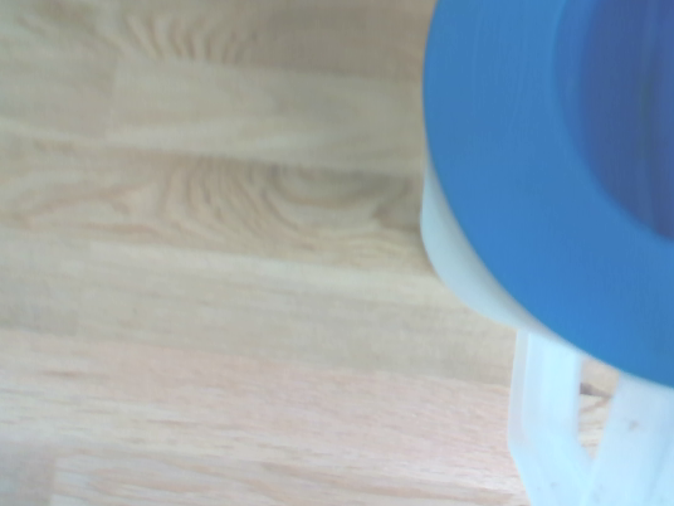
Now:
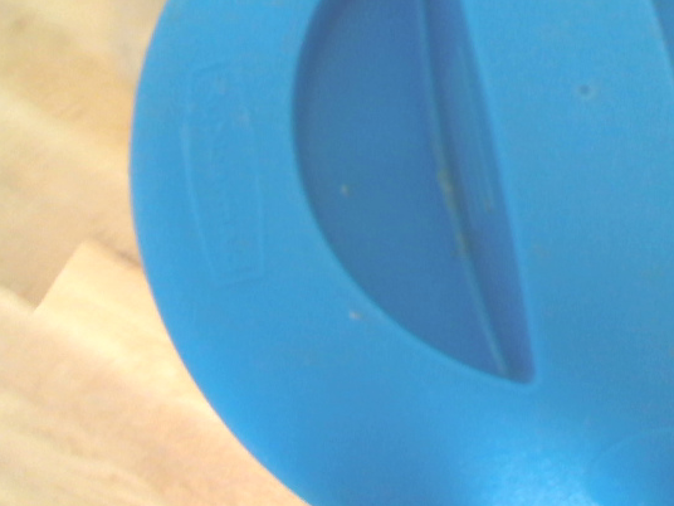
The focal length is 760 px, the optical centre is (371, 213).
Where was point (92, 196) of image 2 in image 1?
out of view
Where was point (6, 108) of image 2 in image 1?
out of view
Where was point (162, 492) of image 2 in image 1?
out of view
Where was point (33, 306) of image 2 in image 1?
out of view
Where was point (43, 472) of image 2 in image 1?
out of view
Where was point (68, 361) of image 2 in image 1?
out of view
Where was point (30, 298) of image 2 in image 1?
out of view
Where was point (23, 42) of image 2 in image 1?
out of view
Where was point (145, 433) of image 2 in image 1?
out of view
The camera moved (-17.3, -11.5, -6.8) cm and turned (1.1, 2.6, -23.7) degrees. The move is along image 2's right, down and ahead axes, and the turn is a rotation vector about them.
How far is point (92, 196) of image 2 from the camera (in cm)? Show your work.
Same point in image 1: out of view, so can't triangulate
Depth: about 45.3 cm
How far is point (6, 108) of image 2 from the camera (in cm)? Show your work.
Same point in image 1: out of view, so can't triangulate
Depth: about 45.5 cm
